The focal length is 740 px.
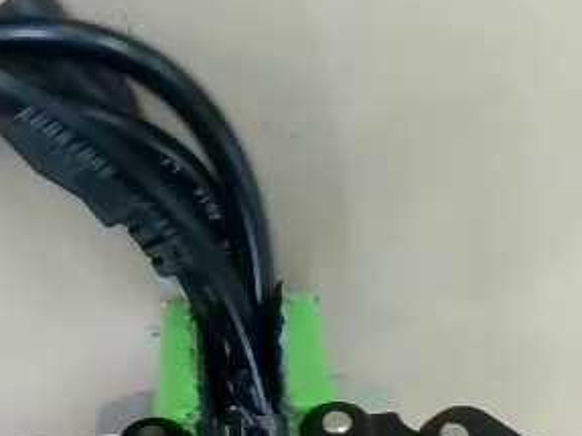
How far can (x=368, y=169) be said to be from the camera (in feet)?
0.492

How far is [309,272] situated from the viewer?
15.7 centimetres

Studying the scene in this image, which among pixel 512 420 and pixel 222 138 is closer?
pixel 222 138

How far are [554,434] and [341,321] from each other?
76mm

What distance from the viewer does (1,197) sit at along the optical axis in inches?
5.54

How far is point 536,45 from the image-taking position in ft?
0.476

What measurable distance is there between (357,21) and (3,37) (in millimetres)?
67

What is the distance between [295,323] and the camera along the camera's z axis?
0.140 meters

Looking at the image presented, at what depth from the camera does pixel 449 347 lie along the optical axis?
171 mm

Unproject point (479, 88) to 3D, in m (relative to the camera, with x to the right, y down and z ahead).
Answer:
(0.039, -0.026, 0.147)

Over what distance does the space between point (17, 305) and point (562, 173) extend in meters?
0.123

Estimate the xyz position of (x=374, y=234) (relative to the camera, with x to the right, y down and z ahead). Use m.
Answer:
(0.018, 0.004, 0.156)

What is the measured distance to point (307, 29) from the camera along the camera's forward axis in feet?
0.449

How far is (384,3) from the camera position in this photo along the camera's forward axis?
137 millimetres

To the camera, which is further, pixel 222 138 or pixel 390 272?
pixel 390 272

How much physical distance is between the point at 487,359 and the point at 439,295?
0.025 meters

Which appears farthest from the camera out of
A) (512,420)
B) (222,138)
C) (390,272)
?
(512,420)

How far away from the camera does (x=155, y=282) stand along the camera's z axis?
0.153 m

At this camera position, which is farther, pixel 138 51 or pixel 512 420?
pixel 512 420

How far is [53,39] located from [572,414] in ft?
0.525

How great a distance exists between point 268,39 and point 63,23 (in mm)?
39

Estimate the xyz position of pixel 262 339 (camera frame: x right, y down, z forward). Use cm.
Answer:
(-0.6, 2.5, 14.7)

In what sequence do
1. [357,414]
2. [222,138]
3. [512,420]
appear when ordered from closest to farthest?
1. [357,414]
2. [222,138]
3. [512,420]
